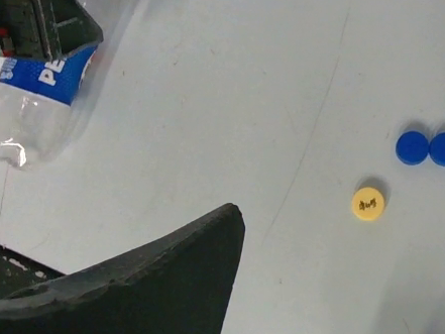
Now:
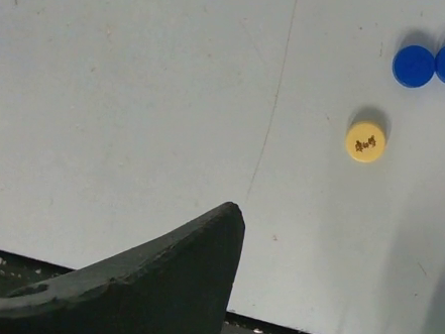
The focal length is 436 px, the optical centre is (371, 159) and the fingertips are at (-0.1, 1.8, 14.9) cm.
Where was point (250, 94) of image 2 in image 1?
[281, 156]
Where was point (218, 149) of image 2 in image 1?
[247, 197]
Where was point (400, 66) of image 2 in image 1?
[401, 146]
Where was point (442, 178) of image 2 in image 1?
[430, 242]
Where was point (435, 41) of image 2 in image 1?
[430, 130]
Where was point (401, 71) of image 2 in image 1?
[401, 150]
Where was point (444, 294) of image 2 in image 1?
out of view
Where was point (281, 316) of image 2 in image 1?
out of view
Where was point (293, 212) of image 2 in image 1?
[299, 259]
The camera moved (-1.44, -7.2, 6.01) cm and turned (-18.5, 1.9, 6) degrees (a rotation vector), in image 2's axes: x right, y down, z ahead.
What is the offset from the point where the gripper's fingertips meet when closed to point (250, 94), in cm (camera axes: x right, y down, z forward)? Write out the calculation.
In image 1: (281, 156)
Lens distortion: small
With the camera's turn undone = (281, 156) rotated by (18.5, -1.9, -6) degrees = (253, 21)
Parallax in y = 21 - 94 = -73 px
Pixels from centre = 21 - 159 = -138 px
Depth = (focal length * move down - pixels from centre * move ahead) / parallax = (436 * (-7.2) - (-138) * 6.01) / (-73) = (-3139.2 - (-829.38)) / (-73) = -2309.82 / (-73) = 31.6 cm
Right of the camera = (x - centre x) * depth / focal length = (250 - 371) * 31.6 / 436 = -8.8 cm
Down from the camera = (y - centre y) * depth / focal length = (94 - 159) * 31.6 / 436 = -4.7 cm
From the fingertips = (right, down, depth) - fingertips = (-8.8, -4.7, 31.6) - (-0.1, 1.8, 14.9) = (-8.7, -6.5, 16.7) cm
Between the fingers? no
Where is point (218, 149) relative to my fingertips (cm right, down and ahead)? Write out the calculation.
In image 1: (247, 197)
Lens distortion: small
With the camera's turn undone = (247, 197) rotated by (18.5, -1.9, -6) degrees = (226, 68)
Parallax in y = 68 - 149 = -81 px
Pixels from centre = 68 - 159 = -91 px
Depth = (focal length * move down - pixels from centre * move ahead) / parallax = (436 * (-7.2) - (-91) * 6.01) / (-81) = (-3139.2 - (-546.91)) / (-81) = -2592.29 / (-81) = 32.0 cm
Right of the camera = (x - centre x) * depth / focal length = (218 - 371) * 32.0 / 436 = -11.2 cm
Down from the camera = (y - centre y) * depth / focal length = (149 - 159) * 32.0 / 436 = -0.7 cm
From the fingertips = (right, down, depth) - fingertips = (-11.2, -0.7, 32.0) - (-0.1, 1.8, 14.9) = (-11.1, -2.5, 17.1) cm
Between the fingers? no
